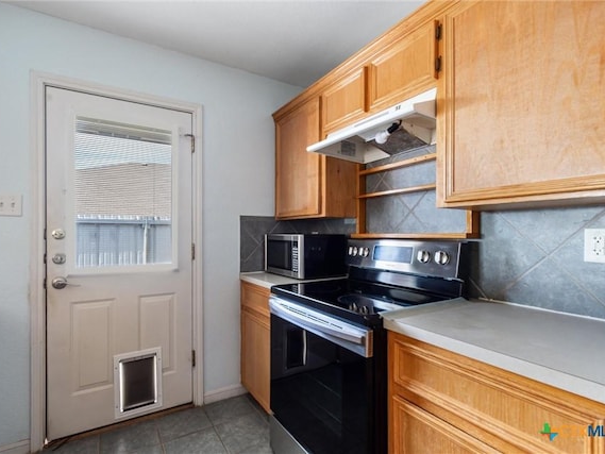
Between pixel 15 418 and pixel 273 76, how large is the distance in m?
2.67

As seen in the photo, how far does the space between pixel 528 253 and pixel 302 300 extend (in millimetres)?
963

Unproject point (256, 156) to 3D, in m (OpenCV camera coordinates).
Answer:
(-0.35, -0.54, 2.33)

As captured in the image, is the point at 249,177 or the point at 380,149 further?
the point at 249,177

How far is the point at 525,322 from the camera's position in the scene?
1.08 metres

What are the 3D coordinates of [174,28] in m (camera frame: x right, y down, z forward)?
(-0.76, -1.18, 1.77)

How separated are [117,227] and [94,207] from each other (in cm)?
17

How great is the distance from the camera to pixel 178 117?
2025 millimetres

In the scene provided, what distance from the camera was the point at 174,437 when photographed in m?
1.72

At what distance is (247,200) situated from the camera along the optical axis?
7.51 feet

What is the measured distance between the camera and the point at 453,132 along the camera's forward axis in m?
1.23

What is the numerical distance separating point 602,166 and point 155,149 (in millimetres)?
2110

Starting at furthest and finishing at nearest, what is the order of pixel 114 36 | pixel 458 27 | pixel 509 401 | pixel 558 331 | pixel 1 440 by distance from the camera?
pixel 114 36 > pixel 1 440 > pixel 458 27 > pixel 558 331 > pixel 509 401

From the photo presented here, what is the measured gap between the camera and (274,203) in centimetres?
240

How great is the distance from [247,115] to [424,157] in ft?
4.45

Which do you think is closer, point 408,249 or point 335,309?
point 335,309

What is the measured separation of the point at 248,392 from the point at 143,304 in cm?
101

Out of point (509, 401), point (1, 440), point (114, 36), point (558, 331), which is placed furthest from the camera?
point (114, 36)

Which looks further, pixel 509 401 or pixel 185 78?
pixel 185 78

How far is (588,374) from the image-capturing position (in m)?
0.69

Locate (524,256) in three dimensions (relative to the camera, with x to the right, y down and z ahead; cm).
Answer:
(92, 12, 130)

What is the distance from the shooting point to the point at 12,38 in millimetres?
1567

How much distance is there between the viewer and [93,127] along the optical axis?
1768 millimetres
